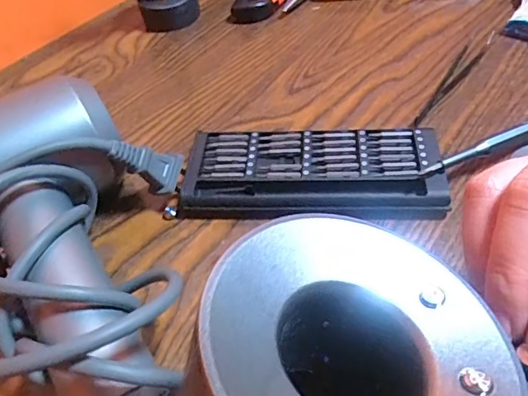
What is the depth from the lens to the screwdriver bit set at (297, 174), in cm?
30.3
